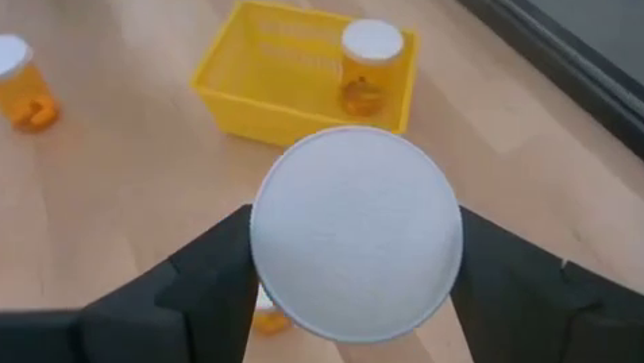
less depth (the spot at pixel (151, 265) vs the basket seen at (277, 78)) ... spot at pixel (151, 265)
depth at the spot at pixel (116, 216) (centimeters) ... 30.1
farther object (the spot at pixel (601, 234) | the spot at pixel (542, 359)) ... spot at pixel (601, 234)
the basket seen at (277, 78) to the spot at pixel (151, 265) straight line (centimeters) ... 19.3
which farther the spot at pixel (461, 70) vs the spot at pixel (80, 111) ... spot at pixel (461, 70)
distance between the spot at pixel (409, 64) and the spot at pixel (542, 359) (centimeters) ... 28.7
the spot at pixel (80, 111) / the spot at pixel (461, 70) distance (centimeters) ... 34.0
